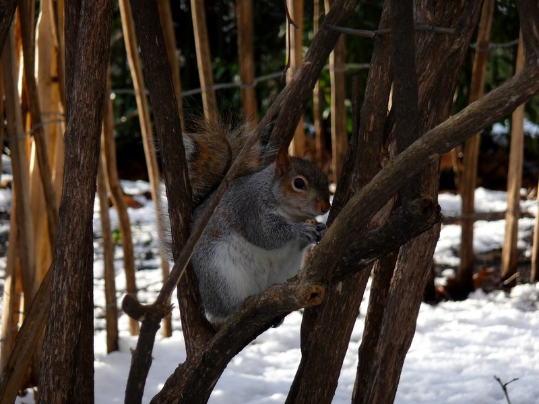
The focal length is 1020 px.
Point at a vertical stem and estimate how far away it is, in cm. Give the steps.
Location: (118, 203)
Edges: (108, 79), (137, 334)
Apparent span = √((137 - 108)² + (334 - 79)²) = 257 px
Actual span ≈ 42.2 cm
Distance from the camera = focal length × actual span / apparent span = 1020 × 42.2 / 257 = 167.5 cm
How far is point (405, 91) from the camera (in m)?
0.895
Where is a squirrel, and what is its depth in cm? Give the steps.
Location: (249, 217)
Edges: (223, 322), (247, 130)
Apparent span = √((247 - 223)² + (322 - 130)²) = 193 px
Actual span ≈ 24.4 cm
Distance from the camera = focal length × actual span / apparent span = 1020 × 24.4 / 193 = 129.0 cm
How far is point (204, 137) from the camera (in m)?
1.279
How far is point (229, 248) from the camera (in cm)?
125.6
